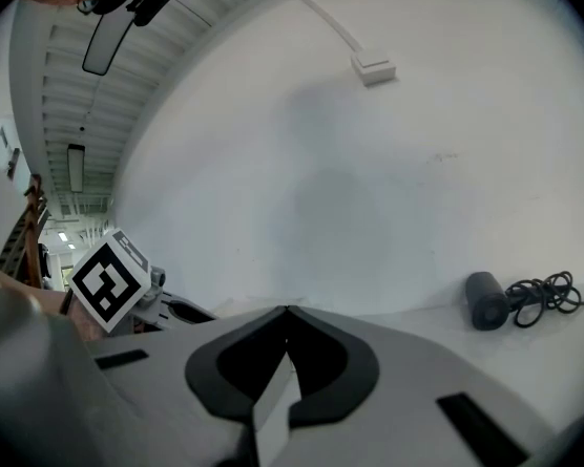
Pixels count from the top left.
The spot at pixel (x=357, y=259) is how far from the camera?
~338 millimetres
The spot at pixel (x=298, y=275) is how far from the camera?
~402 millimetres
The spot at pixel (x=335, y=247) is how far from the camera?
~357 millimetres
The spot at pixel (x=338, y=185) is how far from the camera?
~339 millimetres
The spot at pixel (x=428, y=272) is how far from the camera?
~275 millimetres
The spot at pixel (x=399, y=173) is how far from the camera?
~282 millimetres
